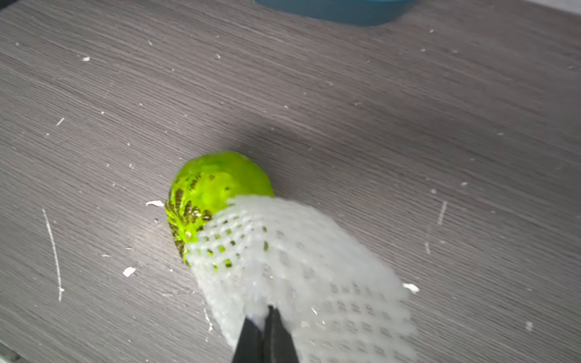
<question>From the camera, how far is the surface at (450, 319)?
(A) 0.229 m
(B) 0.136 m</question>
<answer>A</answer>
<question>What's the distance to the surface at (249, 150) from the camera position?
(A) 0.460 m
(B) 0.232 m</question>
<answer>B</answer>
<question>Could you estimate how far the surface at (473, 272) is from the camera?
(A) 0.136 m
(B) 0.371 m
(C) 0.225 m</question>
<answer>C</answer>
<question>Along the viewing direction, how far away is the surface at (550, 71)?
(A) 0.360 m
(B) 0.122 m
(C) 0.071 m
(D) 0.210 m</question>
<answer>D</answer>
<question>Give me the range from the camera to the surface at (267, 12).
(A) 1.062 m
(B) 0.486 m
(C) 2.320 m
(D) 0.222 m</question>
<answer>D</answer>
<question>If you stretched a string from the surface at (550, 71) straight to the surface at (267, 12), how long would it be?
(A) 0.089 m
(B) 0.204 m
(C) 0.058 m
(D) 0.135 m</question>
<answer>B</answer>
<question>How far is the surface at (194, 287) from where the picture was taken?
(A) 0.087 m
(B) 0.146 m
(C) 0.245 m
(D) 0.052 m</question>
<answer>C</answer>
